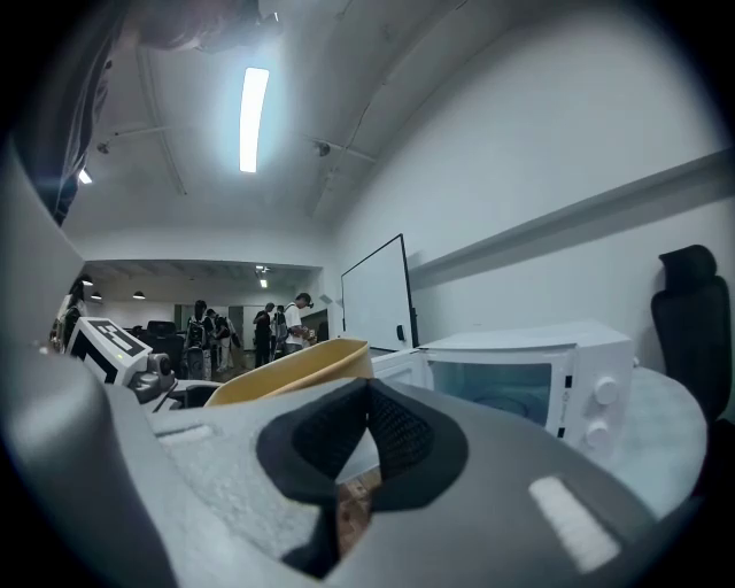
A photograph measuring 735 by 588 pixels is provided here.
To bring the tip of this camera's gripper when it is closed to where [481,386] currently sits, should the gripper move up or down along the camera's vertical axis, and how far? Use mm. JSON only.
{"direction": "down", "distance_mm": 278}

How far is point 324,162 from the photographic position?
6.673ft

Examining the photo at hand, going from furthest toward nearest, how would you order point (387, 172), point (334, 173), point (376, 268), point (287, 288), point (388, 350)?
1. point (287, 288)
2. point (334, 173)
3. point (387, 172)
4. point (376, 268)
5. point (388, 350)

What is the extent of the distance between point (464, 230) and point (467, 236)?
0.052m

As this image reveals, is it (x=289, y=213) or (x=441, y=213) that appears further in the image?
(x=289, y=213)

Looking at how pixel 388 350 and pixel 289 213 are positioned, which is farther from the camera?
pixel 289 213

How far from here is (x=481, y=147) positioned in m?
0.826

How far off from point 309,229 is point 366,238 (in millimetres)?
1552

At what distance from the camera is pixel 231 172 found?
6.044 ft

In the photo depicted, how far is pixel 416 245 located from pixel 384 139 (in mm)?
1475

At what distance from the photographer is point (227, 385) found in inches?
6.24

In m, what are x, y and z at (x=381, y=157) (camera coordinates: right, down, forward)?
(0.164, -1.685, 1.847)

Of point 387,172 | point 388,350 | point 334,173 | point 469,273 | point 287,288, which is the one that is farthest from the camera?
point 287,288

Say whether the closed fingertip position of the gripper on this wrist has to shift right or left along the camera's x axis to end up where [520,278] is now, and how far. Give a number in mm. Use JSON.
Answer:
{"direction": "right", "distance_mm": 894}

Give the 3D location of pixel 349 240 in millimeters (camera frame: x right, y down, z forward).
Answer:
(-288, -788, 2554)

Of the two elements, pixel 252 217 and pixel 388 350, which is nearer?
pixel 388 350

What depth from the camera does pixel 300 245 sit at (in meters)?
2.946

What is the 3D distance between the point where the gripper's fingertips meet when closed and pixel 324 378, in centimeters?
3.2

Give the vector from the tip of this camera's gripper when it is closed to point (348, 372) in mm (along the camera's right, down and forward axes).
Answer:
(-9, 12, 27)

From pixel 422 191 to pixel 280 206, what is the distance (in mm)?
2666

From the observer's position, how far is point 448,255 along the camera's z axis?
115.5cm

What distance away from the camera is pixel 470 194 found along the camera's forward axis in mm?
957

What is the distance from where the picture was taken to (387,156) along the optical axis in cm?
173.7

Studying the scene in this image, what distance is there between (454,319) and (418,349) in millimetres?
954

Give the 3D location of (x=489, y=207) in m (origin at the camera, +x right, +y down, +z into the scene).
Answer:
(0.722, -0.510, 0.851)

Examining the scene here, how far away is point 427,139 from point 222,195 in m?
3.208

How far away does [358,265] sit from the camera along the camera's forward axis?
1.897 m
